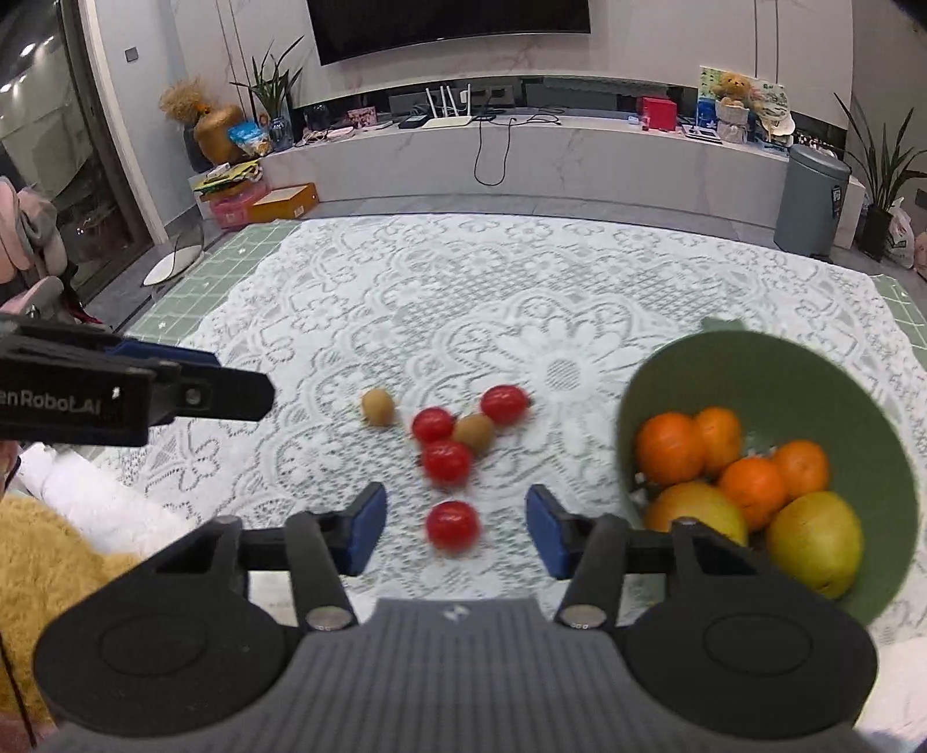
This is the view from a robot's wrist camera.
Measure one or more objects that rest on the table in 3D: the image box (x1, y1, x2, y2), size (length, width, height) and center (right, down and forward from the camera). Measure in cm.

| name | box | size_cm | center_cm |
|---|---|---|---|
| red tomato | [425, 500, 481, 553] | [3.0, 2.6, 2.4] | [-0.5, 9.1, 24.4] |
| red tomato | [421, 440, 472, 485] | [3.0, 2.2, 2.5] | [-1.1, 6.0, 27.6] |
| small brown fruit | [451, 414, 495, 455] | [2.4, 2.3, 2.2] | [0.8, 4.2, 29.4] |
| red tomato | [411, 407, 455, 445] | [2.8, 2.0, 2.3] | [-1.9, 3.9, 30.1] |
| red tomato | [480, 385, 531, 426] | [2.7, 2.6, 2.5] | [2.9, 2.4, 30.6] |
| small brown fruit | [361, 388, 395, 427] | [2.2, 2.1, 2.3] | [-6.2, 2.6, 32.2] |

